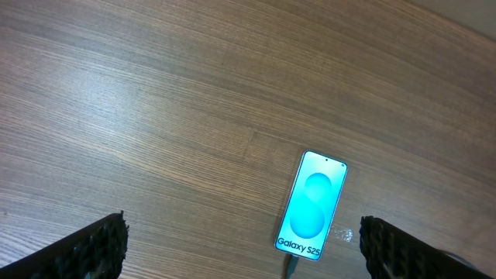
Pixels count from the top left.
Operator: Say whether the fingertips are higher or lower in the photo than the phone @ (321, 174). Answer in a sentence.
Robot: The fingertips are lower in the photo.
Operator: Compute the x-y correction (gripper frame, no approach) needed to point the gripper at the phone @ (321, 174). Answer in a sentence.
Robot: You'd move 10.5 cm to the right and 13.2 cm down.
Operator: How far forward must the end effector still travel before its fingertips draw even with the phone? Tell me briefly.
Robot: The phone: 23.2 cm.
